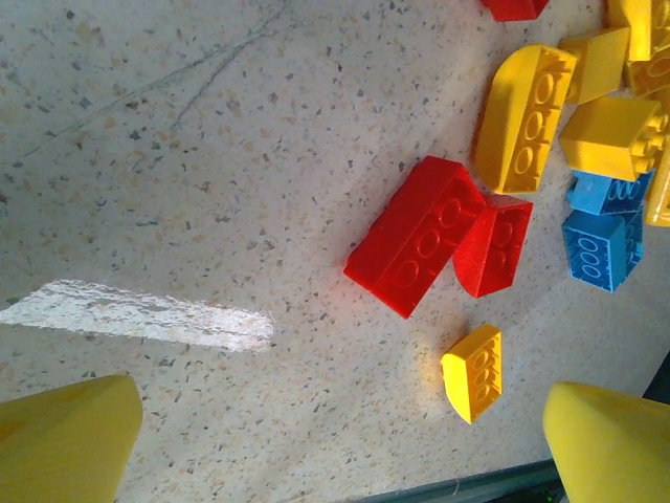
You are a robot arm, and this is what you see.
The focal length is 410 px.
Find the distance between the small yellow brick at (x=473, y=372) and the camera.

~24.0 cm

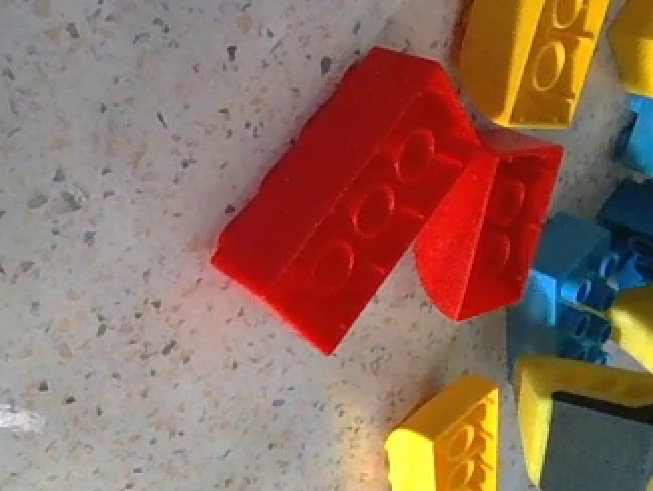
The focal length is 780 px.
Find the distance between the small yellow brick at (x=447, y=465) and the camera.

~25.0 cm

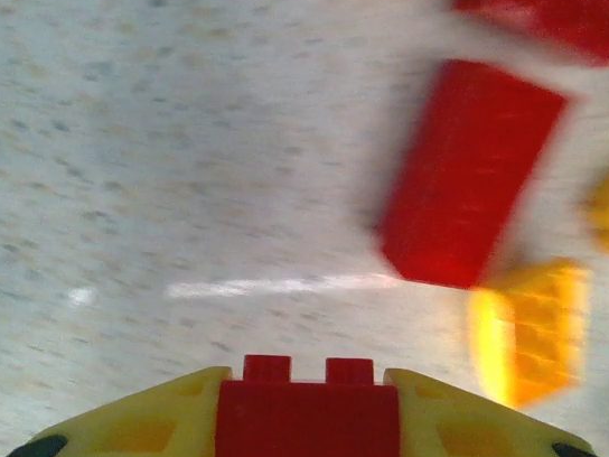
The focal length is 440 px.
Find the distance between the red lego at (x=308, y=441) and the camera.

~6.9 cm

